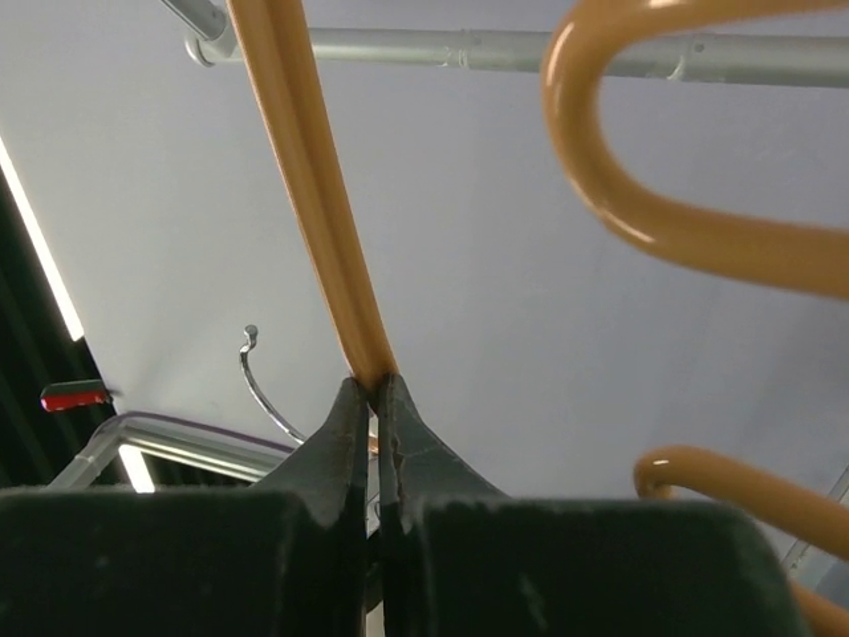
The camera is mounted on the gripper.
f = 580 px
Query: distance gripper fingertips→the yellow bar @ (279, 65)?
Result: Around 82 millimetres.
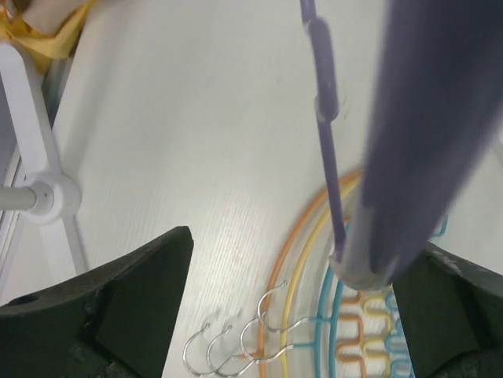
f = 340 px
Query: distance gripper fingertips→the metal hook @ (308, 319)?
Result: Around 266 millimetres.
